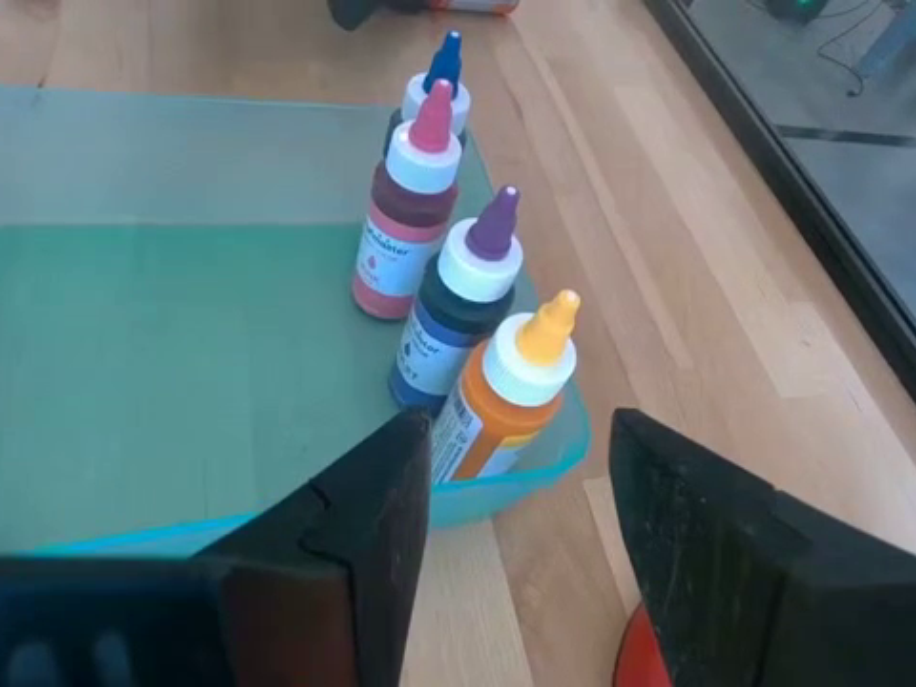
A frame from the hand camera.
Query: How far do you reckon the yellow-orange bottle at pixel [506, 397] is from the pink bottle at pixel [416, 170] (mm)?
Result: 95
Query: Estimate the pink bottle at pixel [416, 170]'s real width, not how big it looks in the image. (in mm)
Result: 34
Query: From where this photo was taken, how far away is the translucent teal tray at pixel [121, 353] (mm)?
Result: 257
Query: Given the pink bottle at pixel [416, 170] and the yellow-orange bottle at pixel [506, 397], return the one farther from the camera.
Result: pink bottle
